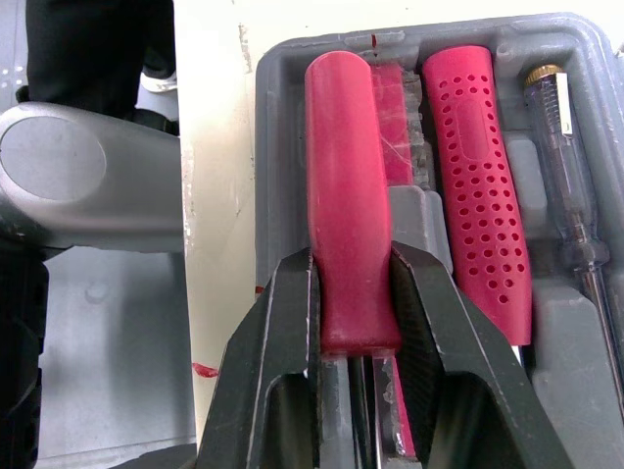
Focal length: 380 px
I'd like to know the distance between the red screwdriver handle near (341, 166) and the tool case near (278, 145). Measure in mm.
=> 44 mm
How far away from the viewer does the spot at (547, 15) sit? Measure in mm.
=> 128 mm
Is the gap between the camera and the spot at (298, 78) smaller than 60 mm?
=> No
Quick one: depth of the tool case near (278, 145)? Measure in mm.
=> 133 mm
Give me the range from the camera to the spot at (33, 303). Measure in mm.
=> 246 mm
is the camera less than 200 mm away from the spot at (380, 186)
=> Yes
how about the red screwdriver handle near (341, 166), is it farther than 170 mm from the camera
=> No
